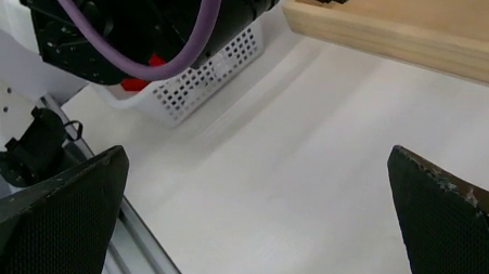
Question: I need to know whether the white basket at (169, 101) is less than 24 cm from the hand's fingertips.
Answer: No.

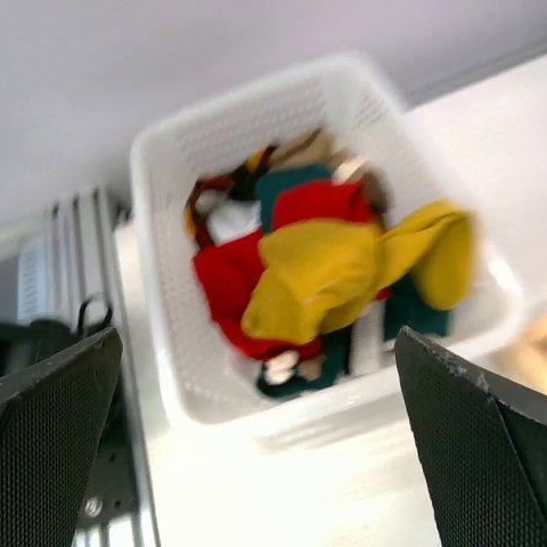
Question: I need to know whether the white basket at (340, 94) is less than 70 cm from the hand's fingertips.
Answer: Yes.

